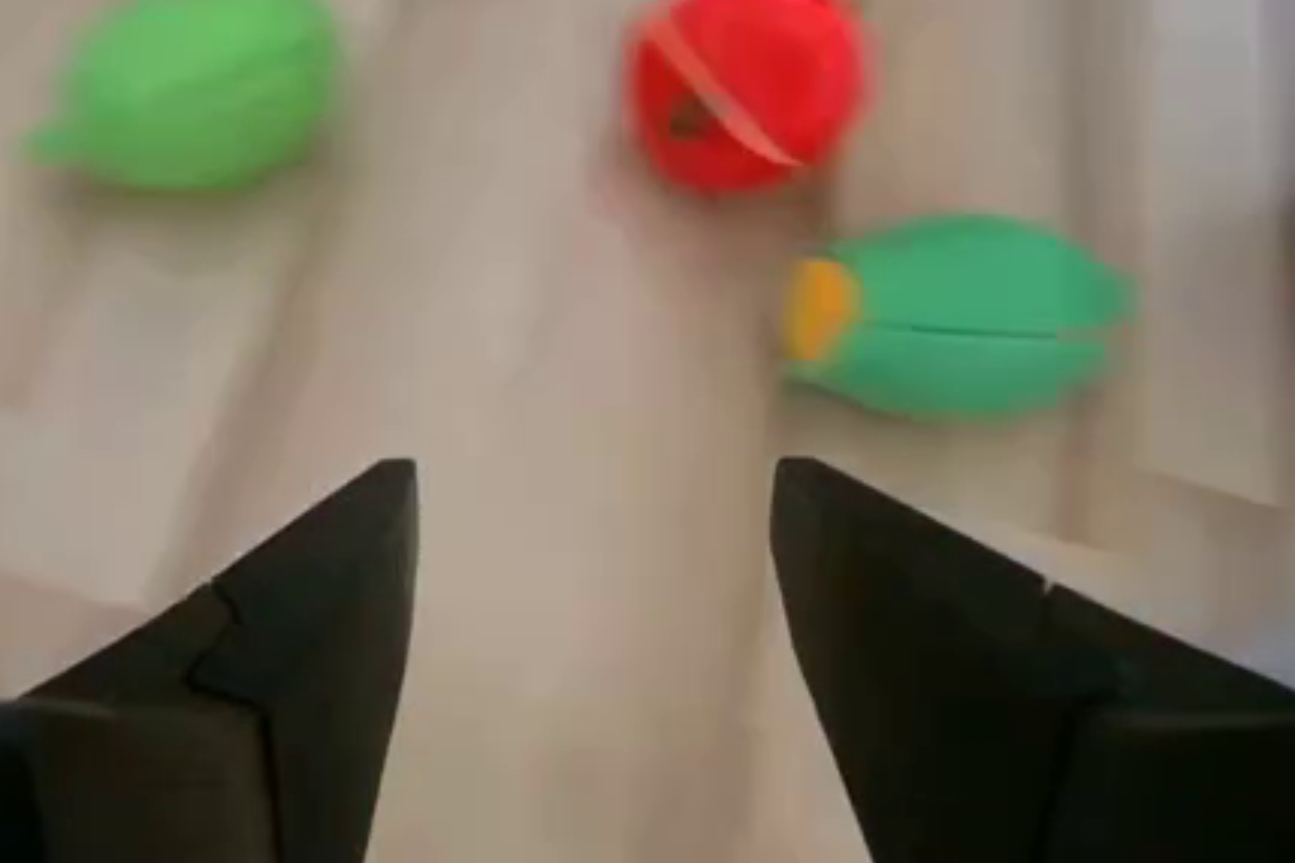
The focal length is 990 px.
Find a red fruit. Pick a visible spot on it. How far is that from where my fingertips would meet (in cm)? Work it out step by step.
Where the fingertips would meet: at (616, 498), depth ≈ 10.9 cm
Red fruit: at (750, 55), depth ≈ 23.7 cm
Ahead = object depth − fingertip depth = 23.7 − 10.9 = 12.8 cm
Right of the fingertips ≈ 4.5 cm
Down from the fingertips ≈ -8.5 cm
Total distance = √(ahead² + right² + down²) = √(12.8² + 4.5² + (-8.5)²) = 16.0 cm
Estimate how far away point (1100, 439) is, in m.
0.262
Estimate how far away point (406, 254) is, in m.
0.255
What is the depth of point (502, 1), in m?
0.287
